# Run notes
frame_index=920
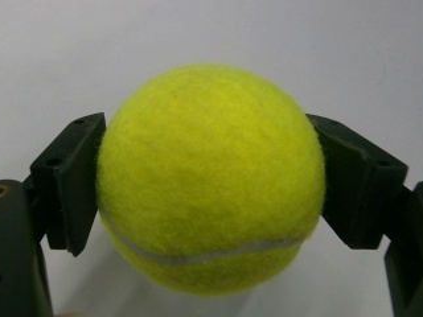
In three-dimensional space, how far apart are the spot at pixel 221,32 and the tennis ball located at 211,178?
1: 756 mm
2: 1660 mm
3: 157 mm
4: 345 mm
3
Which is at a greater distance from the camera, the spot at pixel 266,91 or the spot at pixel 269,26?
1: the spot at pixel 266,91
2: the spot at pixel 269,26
2
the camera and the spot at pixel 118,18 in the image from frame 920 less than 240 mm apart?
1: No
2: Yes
2
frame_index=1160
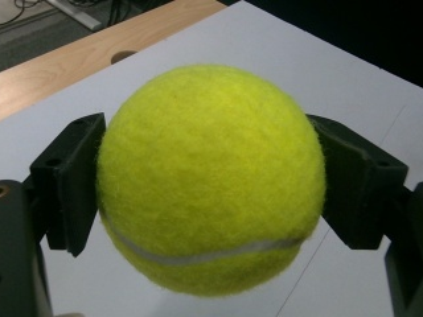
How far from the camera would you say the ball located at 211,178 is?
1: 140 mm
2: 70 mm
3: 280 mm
2
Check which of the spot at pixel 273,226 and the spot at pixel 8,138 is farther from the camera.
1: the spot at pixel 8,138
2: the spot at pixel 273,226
1
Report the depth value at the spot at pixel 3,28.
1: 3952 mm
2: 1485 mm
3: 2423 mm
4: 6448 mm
2
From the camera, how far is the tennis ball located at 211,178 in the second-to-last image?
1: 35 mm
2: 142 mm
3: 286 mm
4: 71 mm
4
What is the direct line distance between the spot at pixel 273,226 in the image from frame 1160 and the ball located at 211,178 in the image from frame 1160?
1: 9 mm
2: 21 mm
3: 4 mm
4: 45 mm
2
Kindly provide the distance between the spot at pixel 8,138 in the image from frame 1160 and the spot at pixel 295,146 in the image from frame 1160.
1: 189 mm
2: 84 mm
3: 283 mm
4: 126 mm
3
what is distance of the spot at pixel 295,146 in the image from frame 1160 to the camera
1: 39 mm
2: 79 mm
2
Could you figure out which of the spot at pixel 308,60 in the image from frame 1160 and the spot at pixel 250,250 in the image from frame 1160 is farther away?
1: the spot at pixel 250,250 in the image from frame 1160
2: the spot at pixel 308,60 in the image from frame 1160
2
